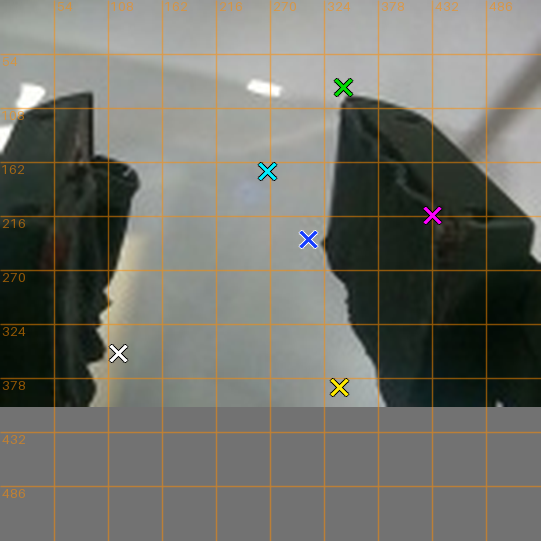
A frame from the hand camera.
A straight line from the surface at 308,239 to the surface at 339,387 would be 36 millimeters long.
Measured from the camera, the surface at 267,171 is 194 millimeters away.
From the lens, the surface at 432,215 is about 80 millimeters away.
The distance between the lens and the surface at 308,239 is 186 millimeters.
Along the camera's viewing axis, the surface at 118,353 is 159 millimeters out.
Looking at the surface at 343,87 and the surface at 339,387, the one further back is the surface at 343,87.
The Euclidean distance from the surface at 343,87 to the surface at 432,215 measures 140 millimeters.
